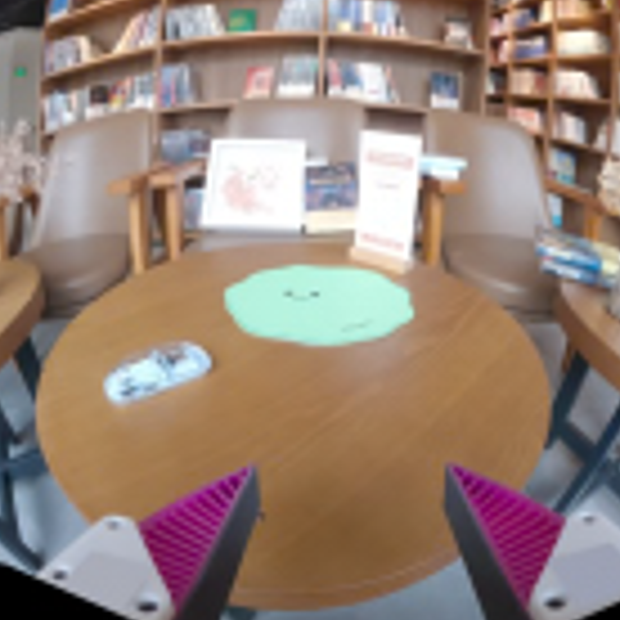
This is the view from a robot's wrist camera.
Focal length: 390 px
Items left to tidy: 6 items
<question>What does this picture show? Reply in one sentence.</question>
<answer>A gripper faces a round wooden table holding a pale green mat with a face on it and a small whitish oblong object, with chairs and full bookshelves behind.</answer>
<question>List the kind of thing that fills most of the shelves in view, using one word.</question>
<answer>Books</answer>
<question>how far away is the green mat @ <321, 303> from the camera in this shot
[cm]</question>
<answer>Approximately 52.1 cm</answer>
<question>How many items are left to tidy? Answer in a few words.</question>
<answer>6 items</answer>
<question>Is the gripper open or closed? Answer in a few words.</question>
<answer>It is open.</answer>
